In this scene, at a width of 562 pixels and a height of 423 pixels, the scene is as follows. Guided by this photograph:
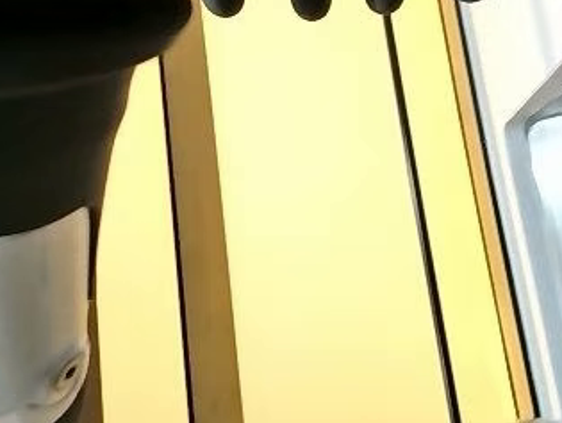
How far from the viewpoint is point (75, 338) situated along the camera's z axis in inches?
3.41

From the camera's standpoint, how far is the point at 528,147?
386 mm

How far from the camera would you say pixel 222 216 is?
0.669 m

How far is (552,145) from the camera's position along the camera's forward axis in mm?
377

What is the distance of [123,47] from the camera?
0.062m

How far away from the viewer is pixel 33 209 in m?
0.068

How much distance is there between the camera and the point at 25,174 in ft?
0.212

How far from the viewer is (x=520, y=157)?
0.389 meters
